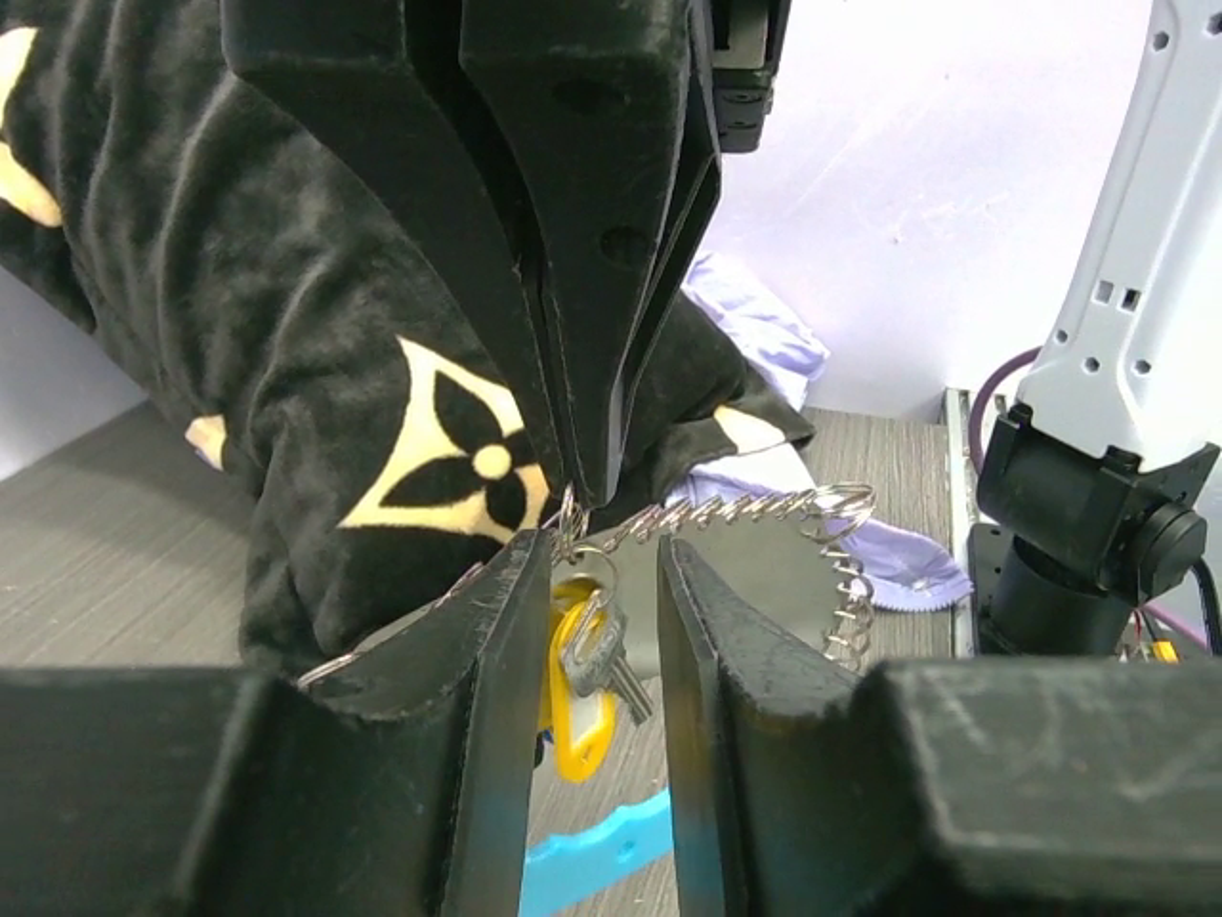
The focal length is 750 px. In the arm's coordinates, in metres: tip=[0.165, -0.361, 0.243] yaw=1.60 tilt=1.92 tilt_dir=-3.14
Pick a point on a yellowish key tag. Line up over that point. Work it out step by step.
Yellowish key tag: pixel (583, 721)
Going straight down, the gripper lands at: (600, 546)
Gap right in the image ≈ -0.006 m
Gap up in the image ≈ -0.001 m
Image right, in the arm's axes = (cos(yaw), sin(yaw)) = (cos(1.60), sin(1.60)) = (-0.029, 1.000)
Image up, in the arm's axes = (-sin(yaw), cos(yaw)) = (-1.000, -0.029)
Move = gap right × image right + gap up × image up = -0.006 × (-0.029, 1.000) + (-0.001) × (-1.000, -0.029) = (0.001, -0.006) m
Goal = tip + move = (0.165, -0.361) + (0.001, -0.006) = (0.166, -0.367) m
Distance to move = √(0.001² + (-0.006)²) = 0.006 m
Lined up before the move (within 0.02 m)? 0.006 < 0.02, so yes
